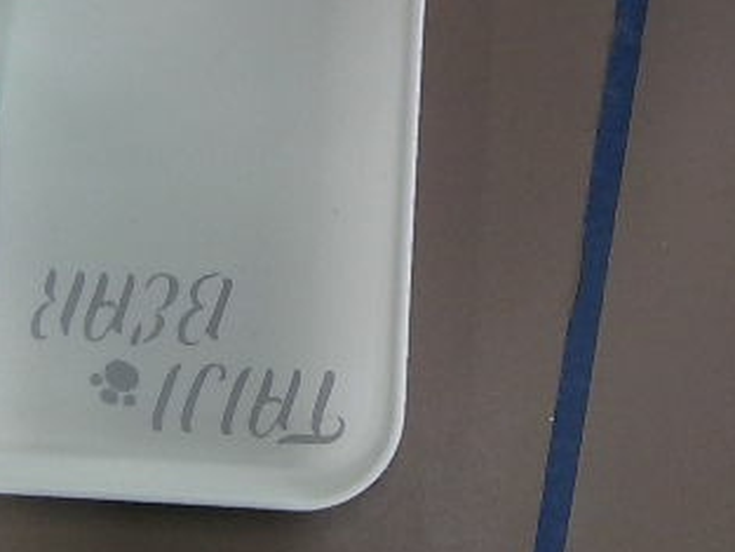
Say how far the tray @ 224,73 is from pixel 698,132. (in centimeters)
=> 15.5 cm
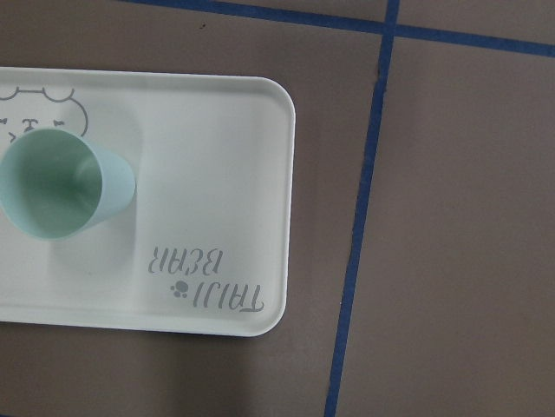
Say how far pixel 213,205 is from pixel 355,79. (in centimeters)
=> 16.5 cm
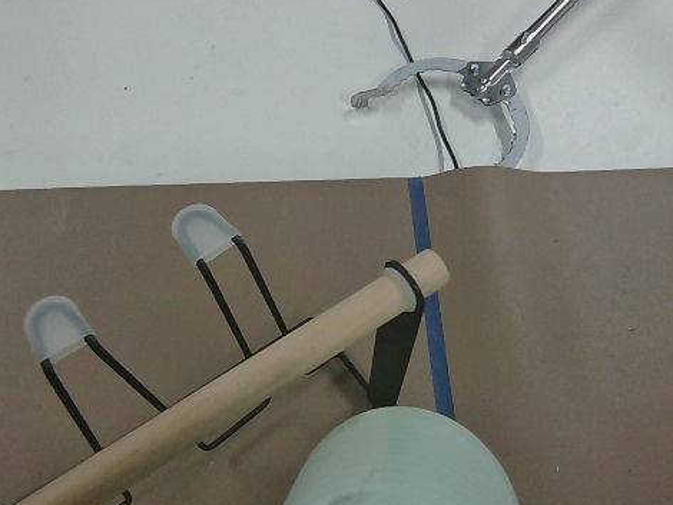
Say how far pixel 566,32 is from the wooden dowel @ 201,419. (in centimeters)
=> 60.8 cm
